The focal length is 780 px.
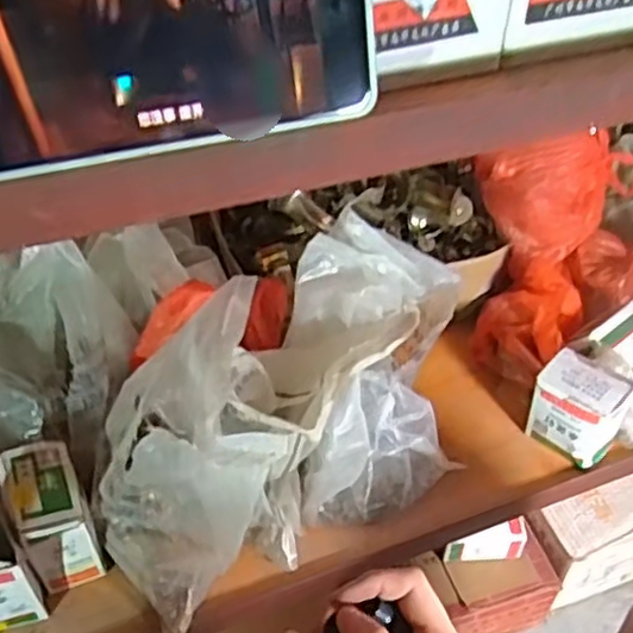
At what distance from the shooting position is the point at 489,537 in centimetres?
84.5

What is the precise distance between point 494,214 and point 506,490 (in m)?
0.276

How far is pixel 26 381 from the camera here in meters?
0.673

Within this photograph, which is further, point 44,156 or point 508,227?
point 508,227

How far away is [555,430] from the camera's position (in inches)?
27.22

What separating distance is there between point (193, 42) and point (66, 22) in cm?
4.3

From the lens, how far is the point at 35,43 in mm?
293

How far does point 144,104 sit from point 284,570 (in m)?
0.427

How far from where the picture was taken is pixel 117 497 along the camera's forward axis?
582 millimetres

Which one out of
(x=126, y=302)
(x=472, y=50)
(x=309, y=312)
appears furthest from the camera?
(x=126, y=302)

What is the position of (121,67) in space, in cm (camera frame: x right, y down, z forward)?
(-6.8, -8.7, 30.4)

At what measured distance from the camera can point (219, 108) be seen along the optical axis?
0.321 m

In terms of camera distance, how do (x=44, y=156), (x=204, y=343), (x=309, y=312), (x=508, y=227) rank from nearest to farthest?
(x=44, y=156) → (x=204, y=343) → (x=309, y=312) → (x=508, y=227)

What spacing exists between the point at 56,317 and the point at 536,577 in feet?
1.918

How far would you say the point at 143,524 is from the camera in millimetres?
600

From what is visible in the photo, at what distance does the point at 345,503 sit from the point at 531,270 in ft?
0.994

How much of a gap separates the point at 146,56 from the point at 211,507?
358 millimetres

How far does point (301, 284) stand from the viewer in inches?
24.25

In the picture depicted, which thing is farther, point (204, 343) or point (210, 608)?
point (210, 608)

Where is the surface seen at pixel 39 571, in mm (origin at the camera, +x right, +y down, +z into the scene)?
(-212, 198, 597)

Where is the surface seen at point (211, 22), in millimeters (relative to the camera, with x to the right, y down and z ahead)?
(-37, -104, 308)

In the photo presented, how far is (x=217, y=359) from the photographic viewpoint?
513 mm
